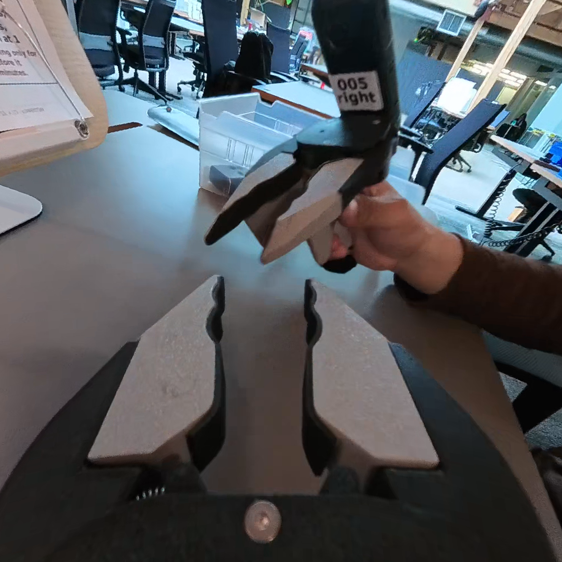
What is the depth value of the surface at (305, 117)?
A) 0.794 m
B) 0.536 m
B
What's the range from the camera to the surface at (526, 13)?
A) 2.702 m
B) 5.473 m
B
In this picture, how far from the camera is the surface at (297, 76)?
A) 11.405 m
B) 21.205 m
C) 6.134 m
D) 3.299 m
D
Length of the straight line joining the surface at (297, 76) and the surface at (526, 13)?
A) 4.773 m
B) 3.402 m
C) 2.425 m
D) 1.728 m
A
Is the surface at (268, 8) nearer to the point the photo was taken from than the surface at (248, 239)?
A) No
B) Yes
A
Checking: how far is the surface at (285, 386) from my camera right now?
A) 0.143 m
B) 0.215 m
B
